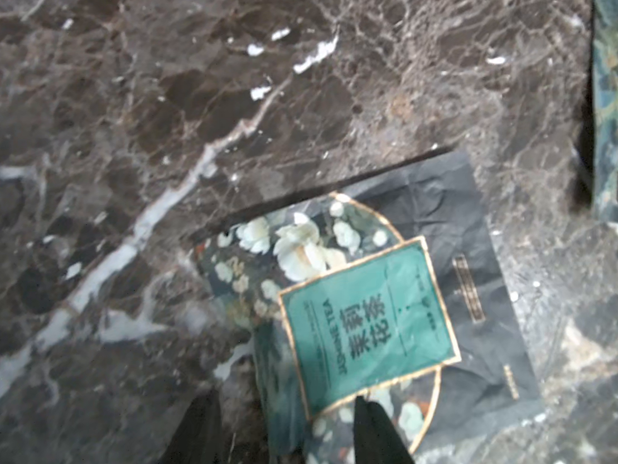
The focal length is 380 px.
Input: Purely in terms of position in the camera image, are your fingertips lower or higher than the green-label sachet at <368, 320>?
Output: lower
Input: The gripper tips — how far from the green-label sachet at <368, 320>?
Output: 0.033 meters
